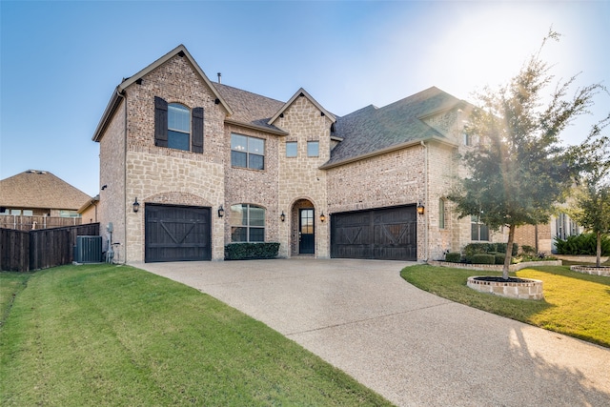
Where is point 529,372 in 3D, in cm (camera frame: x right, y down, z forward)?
(262, 197, 379)

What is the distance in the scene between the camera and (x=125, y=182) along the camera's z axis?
1215cm

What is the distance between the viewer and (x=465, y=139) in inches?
585

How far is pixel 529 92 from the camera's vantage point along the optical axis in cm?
784

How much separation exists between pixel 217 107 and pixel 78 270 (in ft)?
27.3

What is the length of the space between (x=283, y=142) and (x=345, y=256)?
678 cm

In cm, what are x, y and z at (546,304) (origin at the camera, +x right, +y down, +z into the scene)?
(511, 214, 687)

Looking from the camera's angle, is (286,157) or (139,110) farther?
(286,157)

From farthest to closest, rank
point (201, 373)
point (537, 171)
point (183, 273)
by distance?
point (183, 273)
point (537, 171)
point (201, 373)

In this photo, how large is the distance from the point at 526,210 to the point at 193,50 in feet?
44.5

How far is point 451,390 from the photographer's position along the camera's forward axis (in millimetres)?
3316

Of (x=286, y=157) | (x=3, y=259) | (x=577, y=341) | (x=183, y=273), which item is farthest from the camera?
(x=286, y=157)

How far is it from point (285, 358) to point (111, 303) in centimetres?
450

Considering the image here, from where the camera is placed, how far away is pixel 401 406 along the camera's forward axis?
301cm

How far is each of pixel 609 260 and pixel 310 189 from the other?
50.3 ft

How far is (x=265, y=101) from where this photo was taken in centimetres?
1931

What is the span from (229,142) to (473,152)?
10712 millimetres

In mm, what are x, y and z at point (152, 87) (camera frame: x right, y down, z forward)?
(-5959, -4530, 12641)

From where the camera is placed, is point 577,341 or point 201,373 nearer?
point 201,373

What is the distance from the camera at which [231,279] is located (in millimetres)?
8461

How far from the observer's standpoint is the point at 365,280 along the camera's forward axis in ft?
28.1

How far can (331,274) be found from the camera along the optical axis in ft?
31.8
